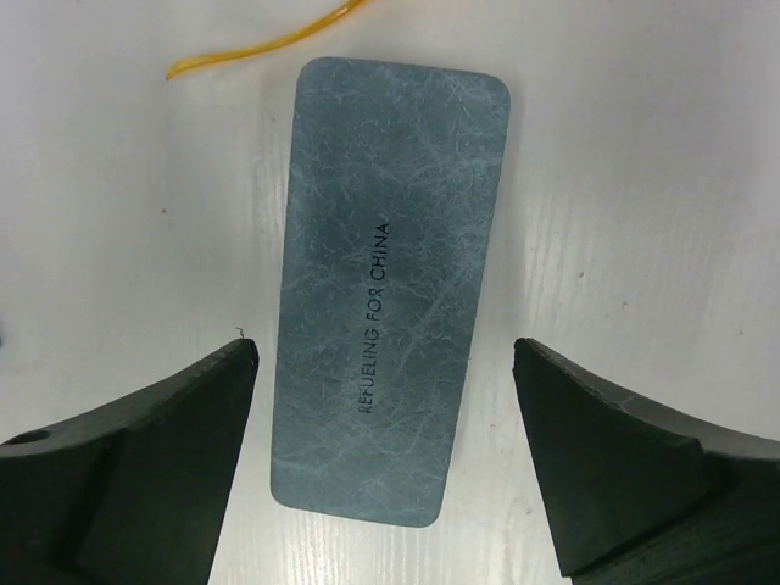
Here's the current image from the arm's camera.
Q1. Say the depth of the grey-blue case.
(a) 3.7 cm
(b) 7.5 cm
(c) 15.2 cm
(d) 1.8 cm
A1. (c)

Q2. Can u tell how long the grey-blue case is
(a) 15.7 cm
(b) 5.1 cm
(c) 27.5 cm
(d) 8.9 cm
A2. (a)

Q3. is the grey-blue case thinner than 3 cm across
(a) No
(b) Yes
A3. (a)

